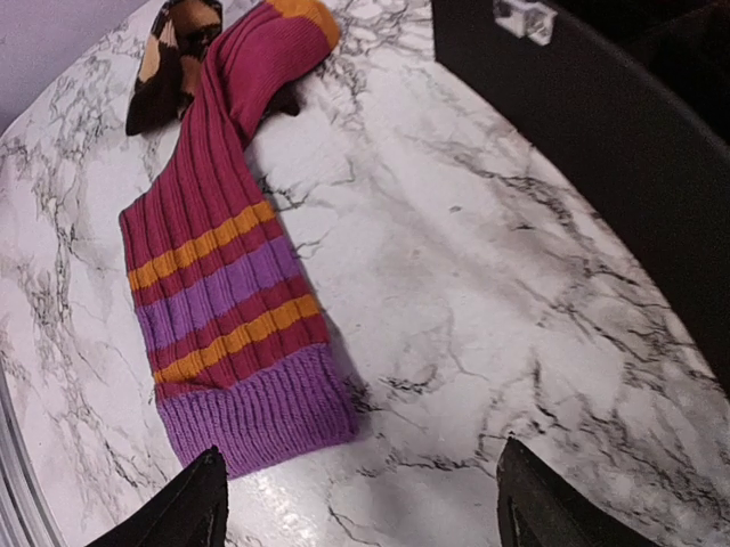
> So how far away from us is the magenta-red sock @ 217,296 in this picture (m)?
Somewhere near 0.174 meters.
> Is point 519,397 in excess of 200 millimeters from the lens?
nope
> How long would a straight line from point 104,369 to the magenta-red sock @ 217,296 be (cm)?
Looks like 8.2 centimeters.
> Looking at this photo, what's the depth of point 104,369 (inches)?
It's about 6.9 inches away.
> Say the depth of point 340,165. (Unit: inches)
7.6 inches.
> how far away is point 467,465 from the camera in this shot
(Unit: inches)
The depth is 5.2 inches.
